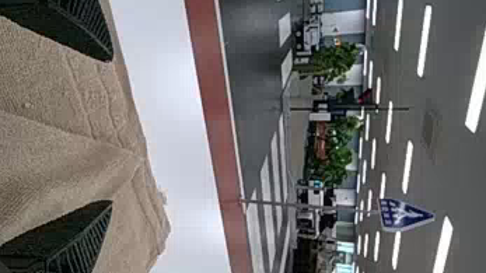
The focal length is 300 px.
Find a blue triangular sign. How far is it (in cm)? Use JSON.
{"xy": [404, 217], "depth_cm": 301.6}
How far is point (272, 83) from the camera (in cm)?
570.3
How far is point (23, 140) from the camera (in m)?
0.215
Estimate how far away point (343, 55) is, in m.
9.116
